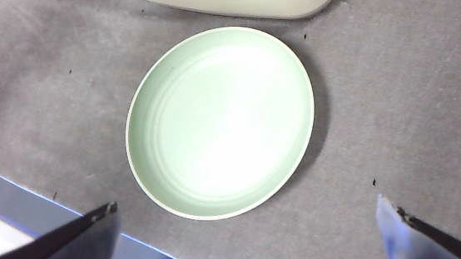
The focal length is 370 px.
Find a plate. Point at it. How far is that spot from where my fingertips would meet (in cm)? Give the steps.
Where the fingertips would meet: pixel (252, 212), depth ~ 13.4 cm
Plate: pixel (220, 120), depth ~ 38.5 cm
Forward = object depth - fingertip depth = 38.5 - 13.4 = 25.1 cm
Right of the fingertips ~ -3.3 cm
Down from the fingertips ~ -4.6 cm
Distance = sqrt(forward**2 + right**2 + down**2) = sqrt(25.1**2 + (-3.3)**2 + (-4.6)**2) = 25.7 cm
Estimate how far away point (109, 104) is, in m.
0.44
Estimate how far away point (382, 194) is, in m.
0.32
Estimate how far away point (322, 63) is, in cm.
37.6
